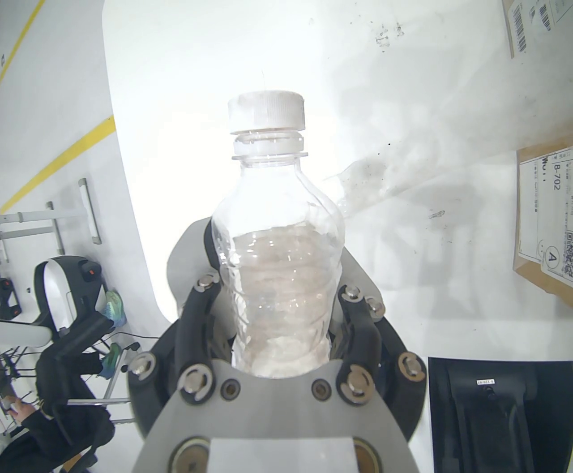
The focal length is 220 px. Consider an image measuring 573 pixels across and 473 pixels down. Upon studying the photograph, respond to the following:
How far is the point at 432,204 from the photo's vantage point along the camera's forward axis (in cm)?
19.1

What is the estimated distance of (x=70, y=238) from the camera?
1.70m

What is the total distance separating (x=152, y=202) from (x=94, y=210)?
1590mm

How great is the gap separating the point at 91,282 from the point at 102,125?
1.07 m

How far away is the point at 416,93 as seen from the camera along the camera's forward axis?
0.18 meters

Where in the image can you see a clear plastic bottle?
[273,250]

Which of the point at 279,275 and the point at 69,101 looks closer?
the point at 279,275

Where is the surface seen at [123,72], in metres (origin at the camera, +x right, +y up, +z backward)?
(-0.242, 0.259, -0.310)

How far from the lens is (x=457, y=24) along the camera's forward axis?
0.506ft

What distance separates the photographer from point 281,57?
0.712ft

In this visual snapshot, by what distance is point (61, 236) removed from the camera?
1765mm

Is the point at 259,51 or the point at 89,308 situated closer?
the point at 259,51

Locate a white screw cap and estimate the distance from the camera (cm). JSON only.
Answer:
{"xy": [267, 111], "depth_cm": 8.0}

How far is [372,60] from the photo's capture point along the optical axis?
0.19 meters

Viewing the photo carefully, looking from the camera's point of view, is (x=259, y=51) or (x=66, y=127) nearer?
(x=259, y=51)

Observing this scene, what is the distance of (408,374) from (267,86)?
0.27 metres

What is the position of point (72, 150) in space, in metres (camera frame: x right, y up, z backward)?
(-1.519, 0.651, -1.465)

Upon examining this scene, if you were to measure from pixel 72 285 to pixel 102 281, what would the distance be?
0.678 feet

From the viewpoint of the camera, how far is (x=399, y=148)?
193mm
